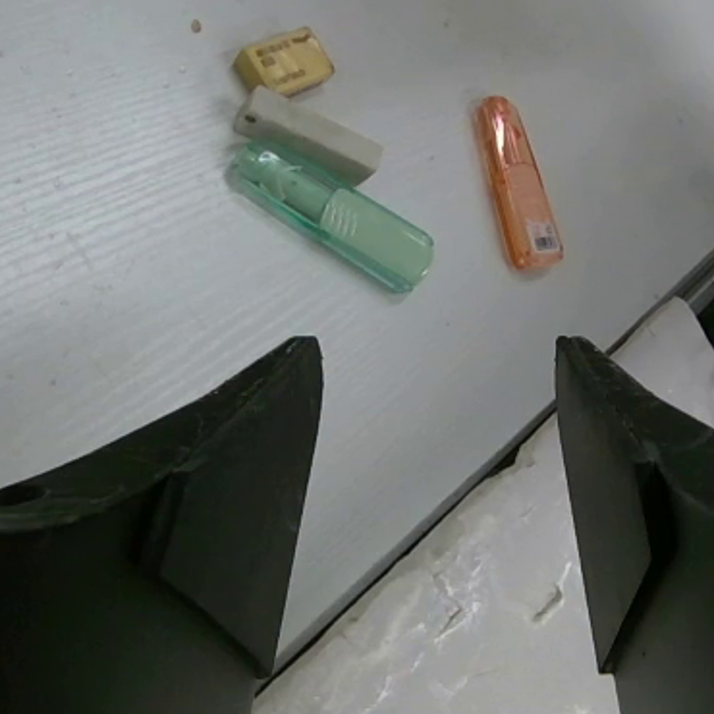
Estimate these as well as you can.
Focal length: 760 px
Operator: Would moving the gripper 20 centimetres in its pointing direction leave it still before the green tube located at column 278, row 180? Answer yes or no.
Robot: no
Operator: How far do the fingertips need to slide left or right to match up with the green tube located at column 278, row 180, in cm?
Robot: left 6.2 centimetres
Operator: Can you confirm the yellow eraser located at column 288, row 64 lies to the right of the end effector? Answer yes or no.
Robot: no
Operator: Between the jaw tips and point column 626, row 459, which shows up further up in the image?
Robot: the jaw tips
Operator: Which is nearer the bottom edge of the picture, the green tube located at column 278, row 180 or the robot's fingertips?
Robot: the robot's fingertips
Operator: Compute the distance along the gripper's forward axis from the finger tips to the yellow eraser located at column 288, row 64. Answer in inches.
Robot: 6.5 inches
